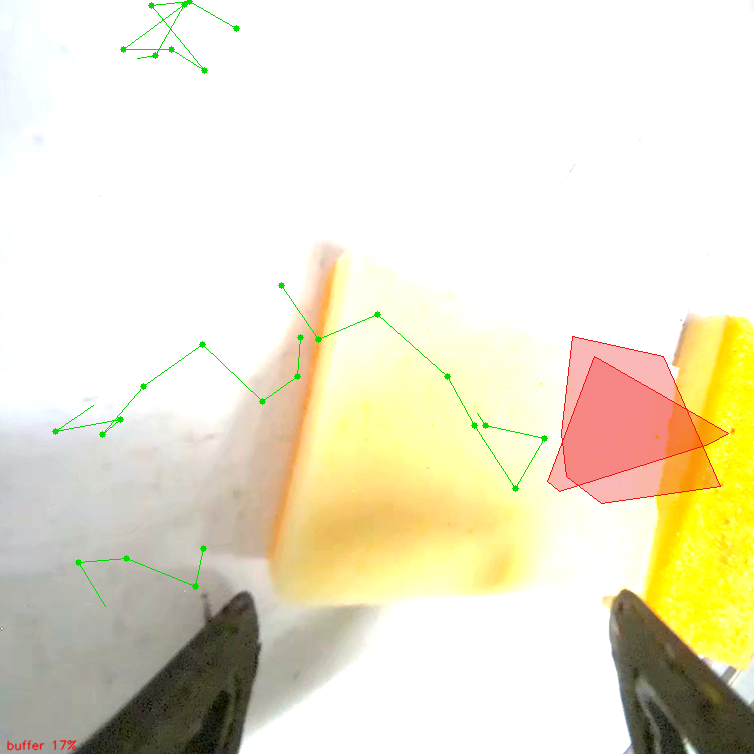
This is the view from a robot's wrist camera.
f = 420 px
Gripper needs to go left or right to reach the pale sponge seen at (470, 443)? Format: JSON {"value": "right"}
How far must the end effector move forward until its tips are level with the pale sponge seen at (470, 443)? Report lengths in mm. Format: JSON {"value_mm": 24}
